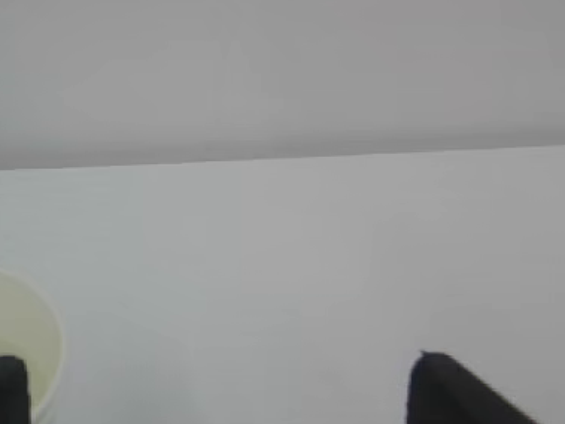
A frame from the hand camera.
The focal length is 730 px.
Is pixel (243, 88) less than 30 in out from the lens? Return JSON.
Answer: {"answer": true}
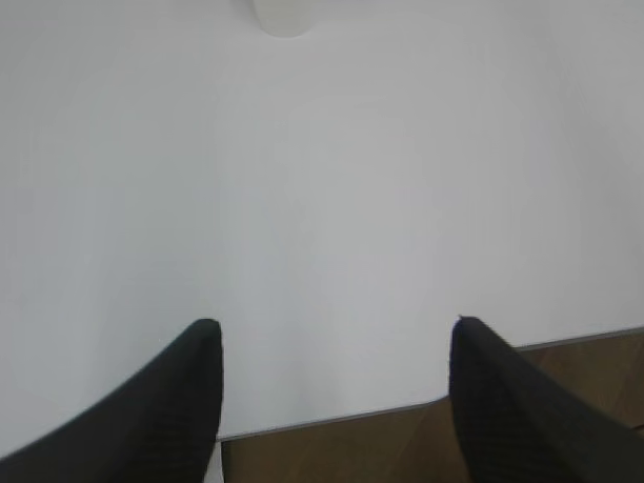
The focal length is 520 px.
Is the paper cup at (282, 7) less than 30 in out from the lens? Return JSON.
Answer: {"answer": true}
